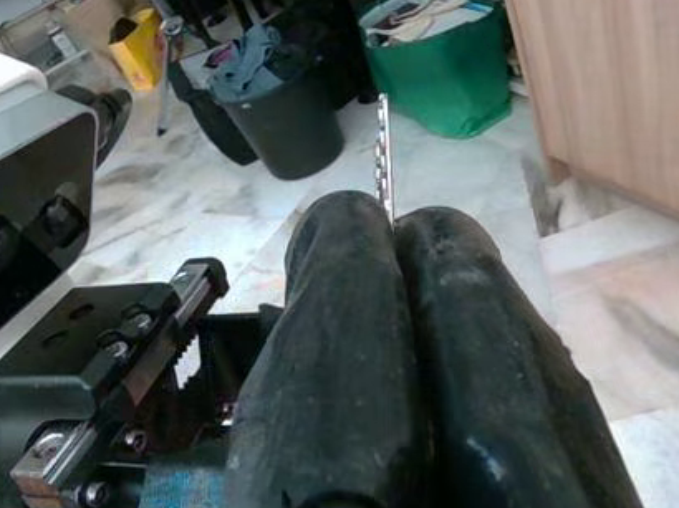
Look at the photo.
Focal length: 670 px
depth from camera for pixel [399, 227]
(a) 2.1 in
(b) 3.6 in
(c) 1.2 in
b
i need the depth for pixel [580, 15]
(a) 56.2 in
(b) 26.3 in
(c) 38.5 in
c
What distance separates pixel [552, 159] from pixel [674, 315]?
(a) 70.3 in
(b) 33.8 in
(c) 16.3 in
c
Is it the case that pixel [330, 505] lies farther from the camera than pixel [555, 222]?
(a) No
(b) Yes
a
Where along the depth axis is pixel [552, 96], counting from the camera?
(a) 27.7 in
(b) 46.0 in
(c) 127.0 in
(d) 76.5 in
b
